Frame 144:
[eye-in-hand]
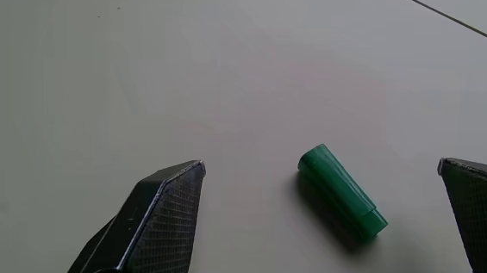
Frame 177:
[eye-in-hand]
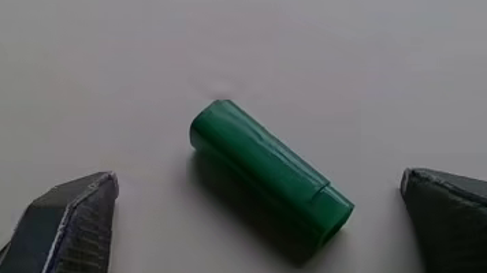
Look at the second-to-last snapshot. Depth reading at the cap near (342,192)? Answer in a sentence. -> The distance from the camera to the cap near (342,192) is 10.3 cm.
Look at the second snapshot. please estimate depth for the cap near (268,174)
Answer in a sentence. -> The cap near (268,174) lies at roughly 9.3 cm from the camera.
